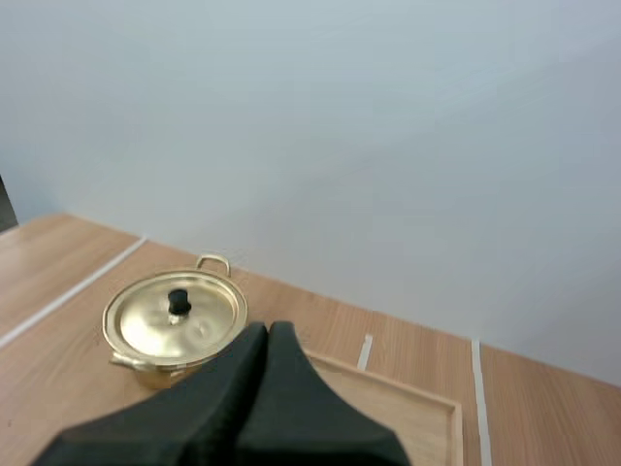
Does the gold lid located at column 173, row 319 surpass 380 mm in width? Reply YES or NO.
NO

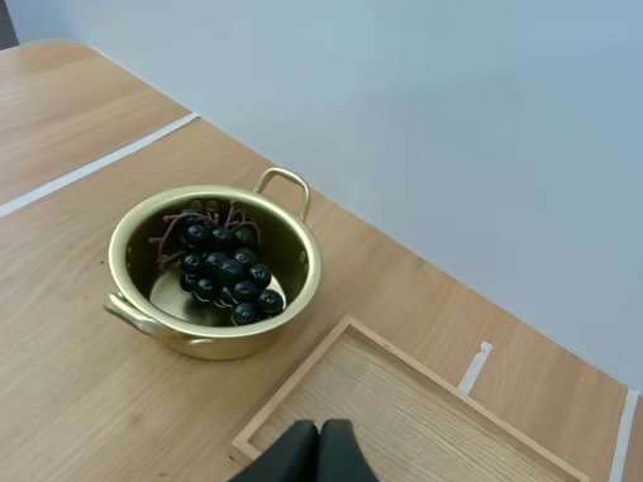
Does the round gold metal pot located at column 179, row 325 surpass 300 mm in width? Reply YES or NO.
NO

